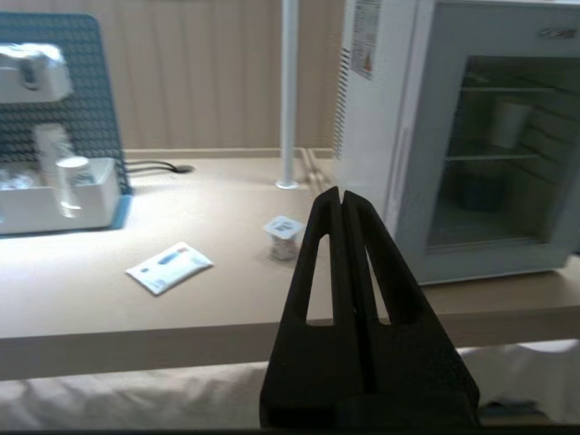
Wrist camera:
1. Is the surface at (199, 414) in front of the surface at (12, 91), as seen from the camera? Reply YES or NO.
NO
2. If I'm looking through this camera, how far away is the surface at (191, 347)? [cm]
65 centimeters.
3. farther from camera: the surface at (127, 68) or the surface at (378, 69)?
The surface at (127, 68) is further away.
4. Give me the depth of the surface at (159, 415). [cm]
89 centimeters from the camera.
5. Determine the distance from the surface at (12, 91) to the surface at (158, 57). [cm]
I'd say 42 centimeters.
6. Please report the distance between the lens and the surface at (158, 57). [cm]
Depth: 108 centimeters.
